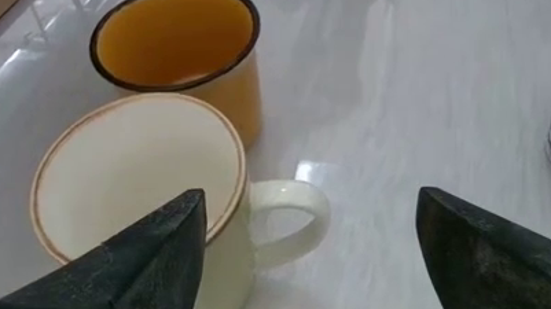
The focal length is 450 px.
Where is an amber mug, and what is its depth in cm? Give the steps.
Pixel: (177, 43)
Opposite edges: (113, 9), (258, 77)
Size in pixels = √((258 - 113)² + (77 - 9)²) = 160 px
Physical size ≈ 11.4 cm
Distance = focal length × physical size / size in pixels = 450 × 11.4 / 160 = 32.1 cm
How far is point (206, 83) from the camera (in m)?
0.26
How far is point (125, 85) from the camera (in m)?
0.27
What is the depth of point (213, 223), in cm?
18.0
